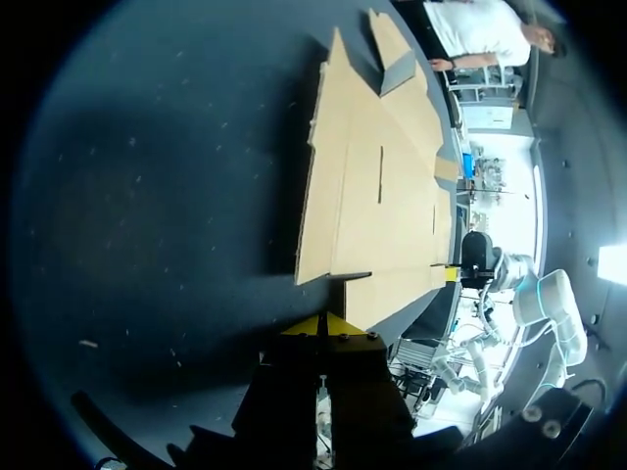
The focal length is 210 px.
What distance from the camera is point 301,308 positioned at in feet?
0.300

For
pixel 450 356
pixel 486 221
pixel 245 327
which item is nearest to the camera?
pixel 245 327

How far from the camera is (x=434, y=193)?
28.4 cm

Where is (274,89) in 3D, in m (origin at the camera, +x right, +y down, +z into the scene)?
(-0.020, -0.064, 0.067)

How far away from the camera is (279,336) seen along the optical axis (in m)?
0.080

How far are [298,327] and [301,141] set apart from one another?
0.273 feet

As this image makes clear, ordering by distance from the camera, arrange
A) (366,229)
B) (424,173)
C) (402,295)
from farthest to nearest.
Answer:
(424,173), (402,295), (366,229)

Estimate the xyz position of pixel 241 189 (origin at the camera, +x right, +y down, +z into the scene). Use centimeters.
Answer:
(-2.8, -1.8, 6.5)

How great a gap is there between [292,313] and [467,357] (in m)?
2.059

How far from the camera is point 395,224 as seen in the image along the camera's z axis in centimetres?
16.6

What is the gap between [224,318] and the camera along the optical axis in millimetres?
63

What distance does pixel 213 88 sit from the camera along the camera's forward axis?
4.9cm

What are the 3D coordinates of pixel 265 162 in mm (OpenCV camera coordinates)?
(-21, -30, 71)

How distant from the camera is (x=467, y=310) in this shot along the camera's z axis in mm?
3022

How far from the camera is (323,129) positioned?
7.2 cm

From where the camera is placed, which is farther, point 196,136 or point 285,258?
point 285,258

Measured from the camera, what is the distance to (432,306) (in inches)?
41.53

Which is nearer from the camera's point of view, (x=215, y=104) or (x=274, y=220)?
(x=215, y=104)

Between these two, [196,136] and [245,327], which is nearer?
[196,136]

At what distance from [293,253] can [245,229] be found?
24mm

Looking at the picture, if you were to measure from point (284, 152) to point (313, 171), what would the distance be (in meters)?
0.018

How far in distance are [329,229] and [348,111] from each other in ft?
0.229

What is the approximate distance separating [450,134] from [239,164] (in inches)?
30.01
